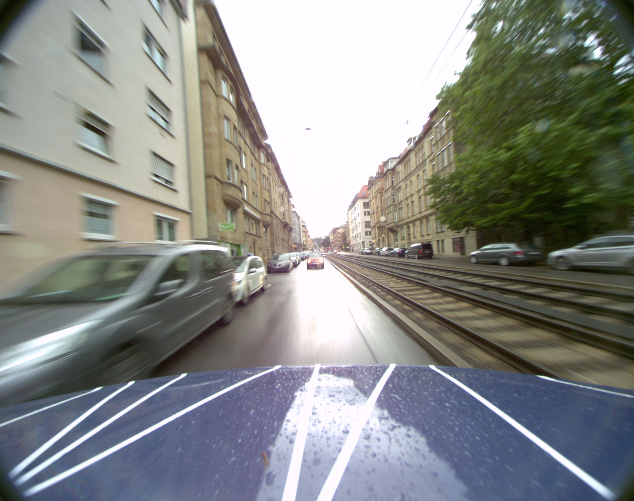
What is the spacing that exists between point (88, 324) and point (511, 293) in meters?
8.71

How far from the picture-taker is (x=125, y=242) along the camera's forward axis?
796cm

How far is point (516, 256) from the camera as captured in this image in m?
13.0

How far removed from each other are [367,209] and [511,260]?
6772 centimetres

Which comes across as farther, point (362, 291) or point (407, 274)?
point (407, 274)

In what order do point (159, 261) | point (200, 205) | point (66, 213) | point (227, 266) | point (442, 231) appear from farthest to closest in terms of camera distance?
point (442, 231), point (200, 205), point (66, 213), point (227, 266), point (159, 261)

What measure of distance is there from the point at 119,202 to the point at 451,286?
11.9 metres

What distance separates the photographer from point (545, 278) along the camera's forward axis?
301 inches

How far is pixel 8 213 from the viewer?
4976 millimetres

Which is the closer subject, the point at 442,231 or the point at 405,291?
the point at 405,291

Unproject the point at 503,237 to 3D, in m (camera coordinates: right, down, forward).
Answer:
(18.76, -1.60, 22.57)

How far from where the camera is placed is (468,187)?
15618 millimetres

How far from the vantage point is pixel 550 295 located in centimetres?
648

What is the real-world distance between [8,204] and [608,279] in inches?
699

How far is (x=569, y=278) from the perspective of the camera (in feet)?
27.0

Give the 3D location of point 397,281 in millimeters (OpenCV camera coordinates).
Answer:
(3620, 1298, 10178)

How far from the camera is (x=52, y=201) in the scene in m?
5.80

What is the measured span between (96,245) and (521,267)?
1927 cm

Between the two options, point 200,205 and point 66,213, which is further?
point 200,205

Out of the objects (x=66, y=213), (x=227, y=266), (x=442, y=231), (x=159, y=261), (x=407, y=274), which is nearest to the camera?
(x=159, y=261)

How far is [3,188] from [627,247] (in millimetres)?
18812

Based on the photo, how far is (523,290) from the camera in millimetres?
7140

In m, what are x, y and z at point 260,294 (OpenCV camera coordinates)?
(-2.31, 1.66, 8.98)
